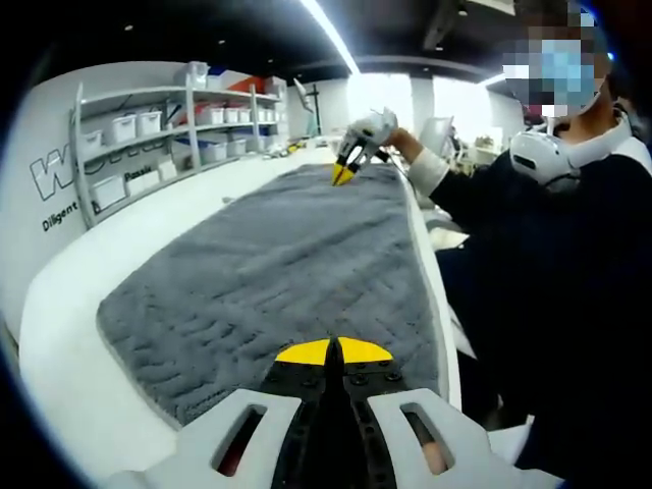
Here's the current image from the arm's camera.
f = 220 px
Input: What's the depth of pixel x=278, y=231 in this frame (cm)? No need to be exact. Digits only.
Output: 26
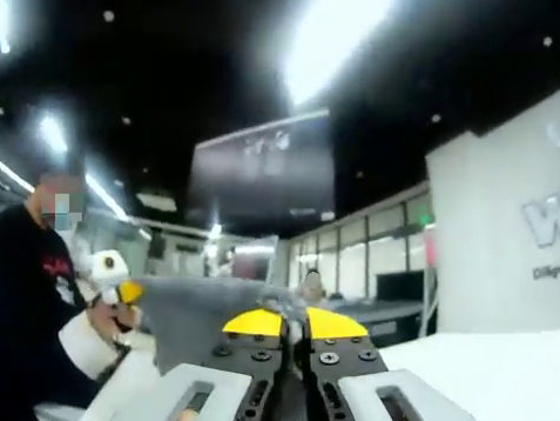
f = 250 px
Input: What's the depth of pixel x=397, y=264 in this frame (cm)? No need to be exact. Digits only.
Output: 381
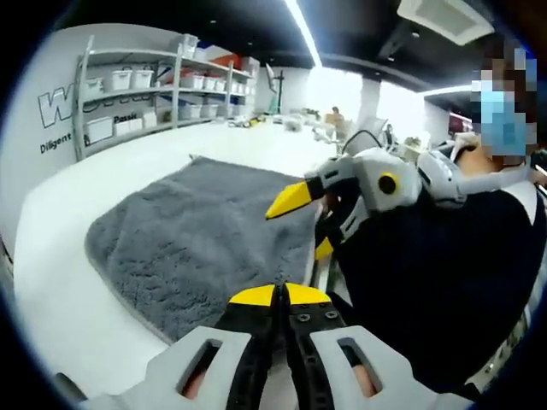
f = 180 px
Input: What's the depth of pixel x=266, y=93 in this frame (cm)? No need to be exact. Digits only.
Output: 488
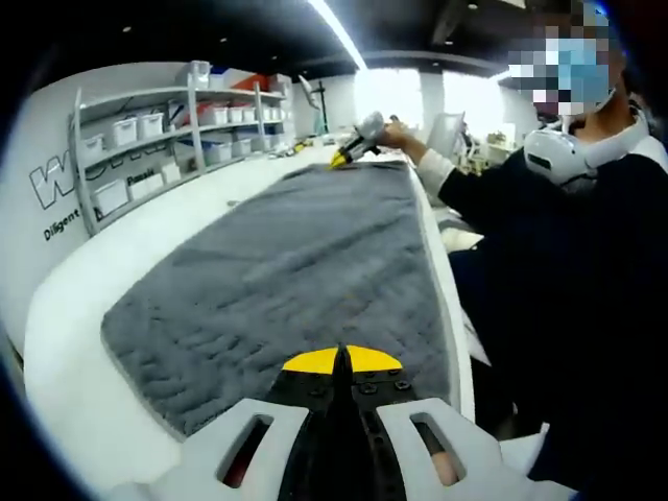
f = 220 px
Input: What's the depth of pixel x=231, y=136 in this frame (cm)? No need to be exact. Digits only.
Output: 329
